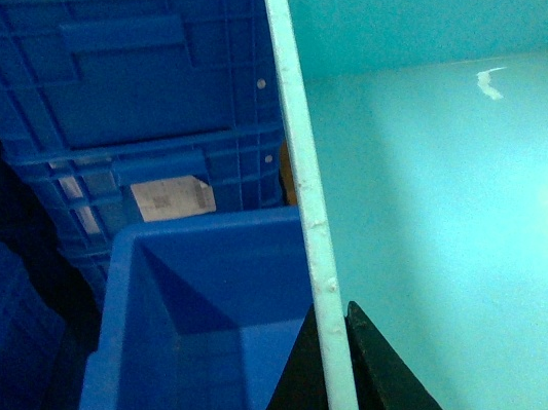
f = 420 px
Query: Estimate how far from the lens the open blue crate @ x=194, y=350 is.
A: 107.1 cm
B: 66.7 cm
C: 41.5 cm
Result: C
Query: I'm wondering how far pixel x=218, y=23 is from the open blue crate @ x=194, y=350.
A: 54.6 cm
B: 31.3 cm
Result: B
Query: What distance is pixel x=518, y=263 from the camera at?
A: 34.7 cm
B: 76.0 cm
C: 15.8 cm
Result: C
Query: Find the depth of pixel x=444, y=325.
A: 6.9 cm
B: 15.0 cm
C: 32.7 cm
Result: B
